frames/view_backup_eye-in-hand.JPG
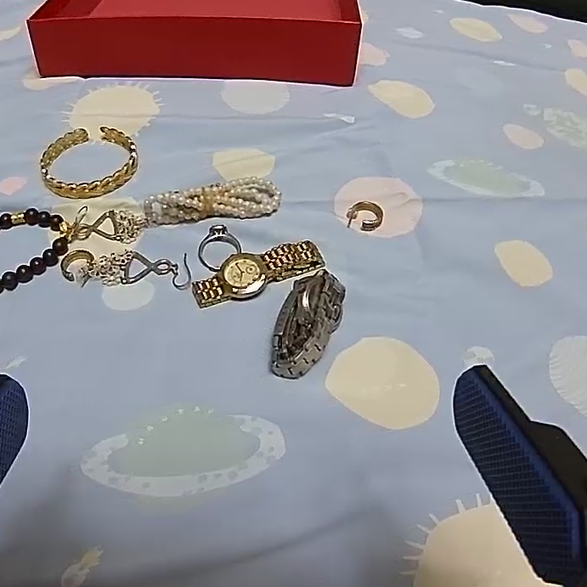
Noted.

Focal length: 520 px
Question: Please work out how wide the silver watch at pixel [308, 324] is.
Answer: 2.5 centimetres.

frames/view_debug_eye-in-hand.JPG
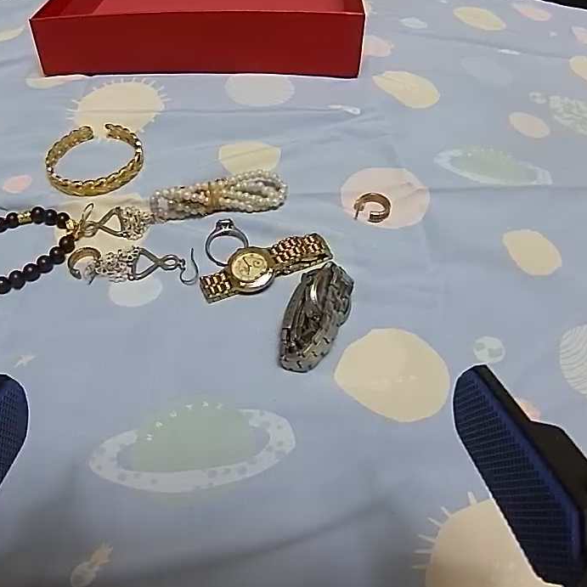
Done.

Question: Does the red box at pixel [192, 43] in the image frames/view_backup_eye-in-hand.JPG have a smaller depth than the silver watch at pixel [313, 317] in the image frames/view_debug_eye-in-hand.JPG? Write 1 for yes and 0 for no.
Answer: 0

